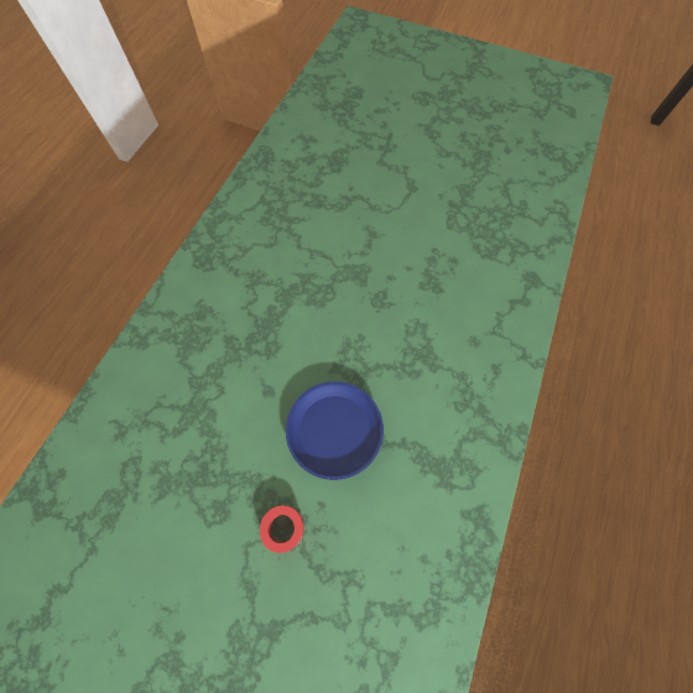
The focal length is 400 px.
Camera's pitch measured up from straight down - 22 deg
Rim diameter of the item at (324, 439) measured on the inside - 4.9 inches
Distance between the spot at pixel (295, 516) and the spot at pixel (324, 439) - 4.0 inches
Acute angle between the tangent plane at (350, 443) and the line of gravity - 90 deg
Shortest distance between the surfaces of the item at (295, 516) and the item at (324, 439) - 1.8 inches
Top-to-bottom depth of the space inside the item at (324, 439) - 0.5 inches
